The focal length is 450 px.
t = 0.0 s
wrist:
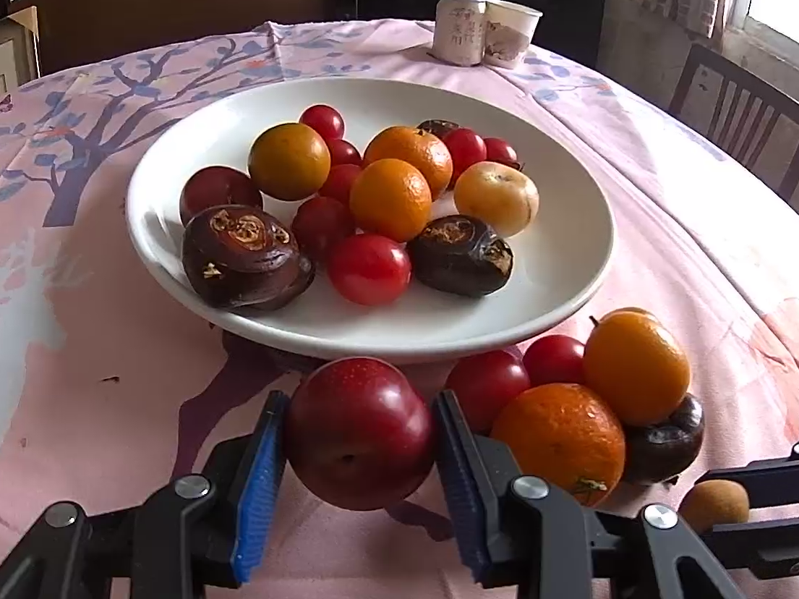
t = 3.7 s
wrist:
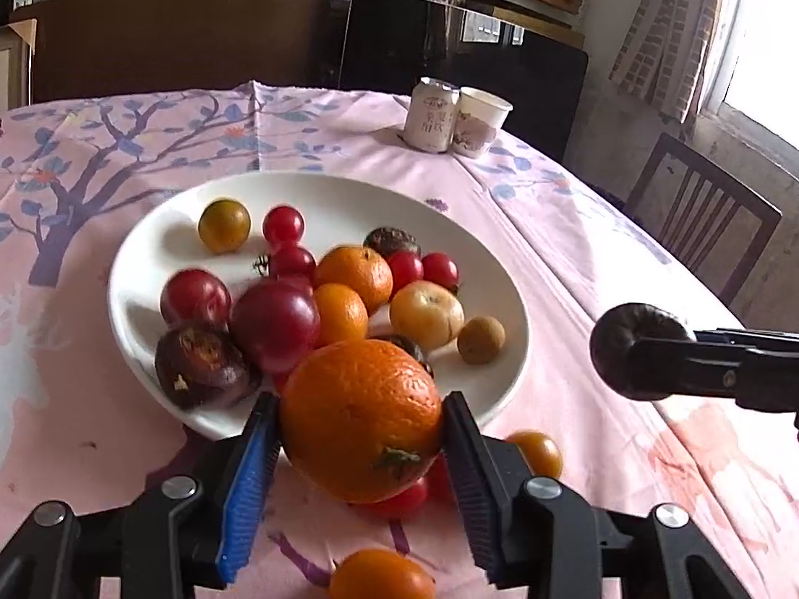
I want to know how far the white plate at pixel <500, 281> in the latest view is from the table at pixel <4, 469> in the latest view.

Around 320mm.

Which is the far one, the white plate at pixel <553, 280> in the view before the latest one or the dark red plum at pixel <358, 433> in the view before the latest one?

I think the white plate.

